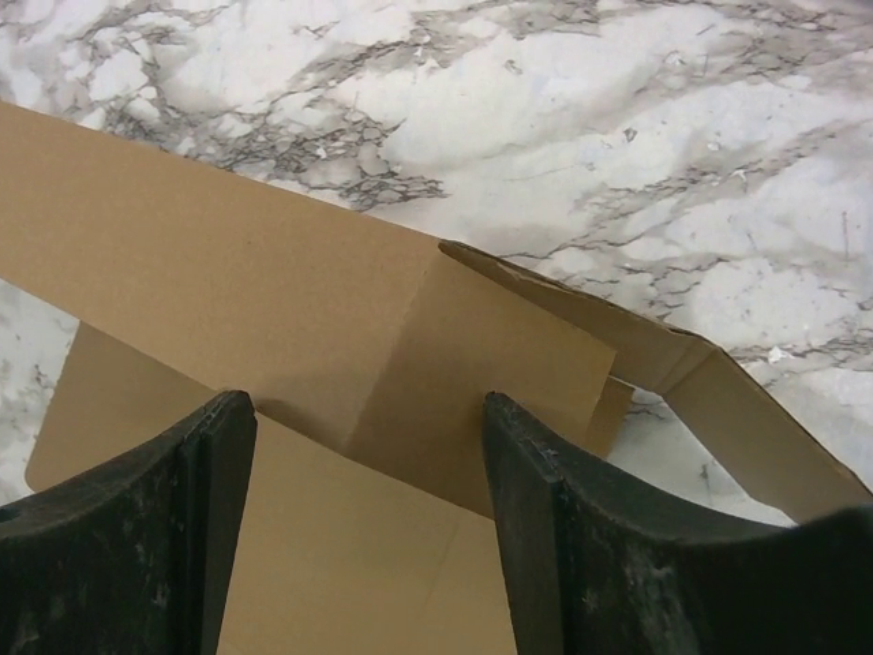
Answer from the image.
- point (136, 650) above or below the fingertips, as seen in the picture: below
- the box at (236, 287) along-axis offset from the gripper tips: 1.4 inches
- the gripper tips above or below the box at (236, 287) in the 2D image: below
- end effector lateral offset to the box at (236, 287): left by 1.5 inches
